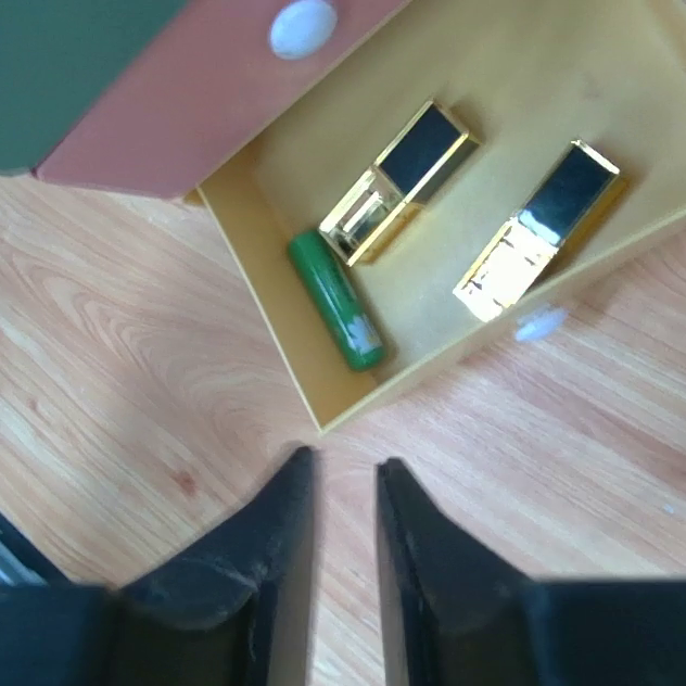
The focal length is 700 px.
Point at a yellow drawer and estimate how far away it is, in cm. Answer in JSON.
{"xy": [556, 72], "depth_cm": 28.4}
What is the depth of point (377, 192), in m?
0.307
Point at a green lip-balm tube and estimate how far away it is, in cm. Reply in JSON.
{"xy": [314, 262], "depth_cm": 32.1}
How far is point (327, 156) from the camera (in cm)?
33.5
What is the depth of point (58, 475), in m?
0.448
